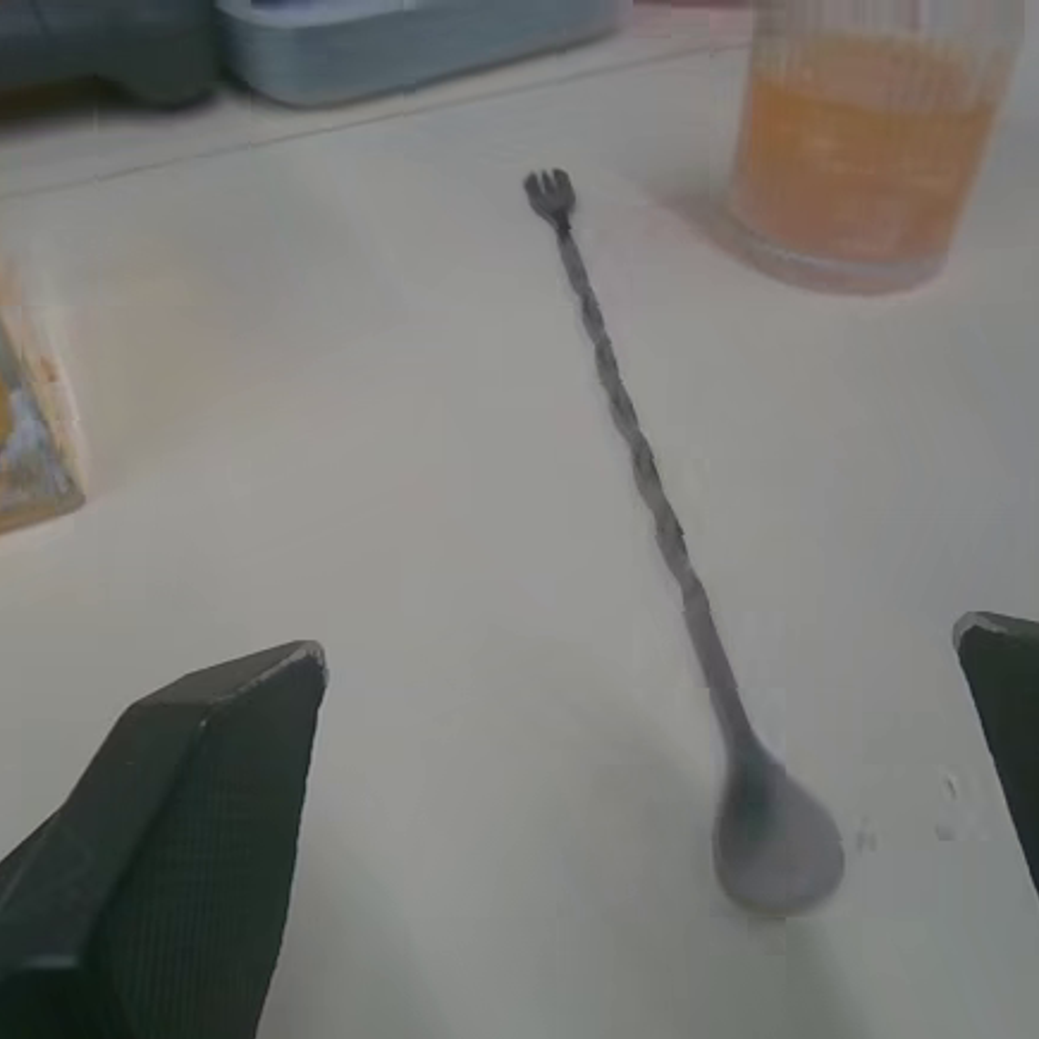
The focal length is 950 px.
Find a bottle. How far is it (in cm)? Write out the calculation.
Position in the image: (872, 101)
Edges: (743, 117), (982, 154)
Apparent span = sqrt((982 - 743)**2 + (154 - 117)**2) = 242 px
Physical span ~ 6.5 cm
Depth = focal length * physical span / apparent span = 950 * 6.5 / 242 = 25.5 cm
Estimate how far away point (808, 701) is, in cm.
16.6
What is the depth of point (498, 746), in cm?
15.9
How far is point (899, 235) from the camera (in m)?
0.261
